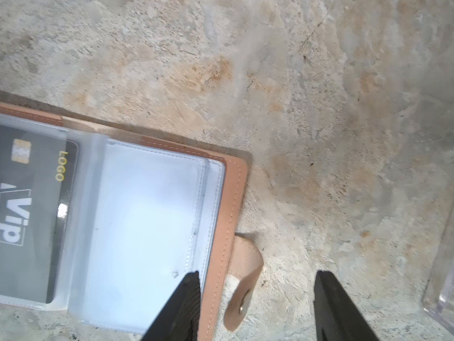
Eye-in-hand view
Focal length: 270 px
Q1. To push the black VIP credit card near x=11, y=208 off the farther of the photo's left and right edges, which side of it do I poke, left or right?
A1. left

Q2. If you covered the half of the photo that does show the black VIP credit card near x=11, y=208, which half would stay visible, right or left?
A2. right

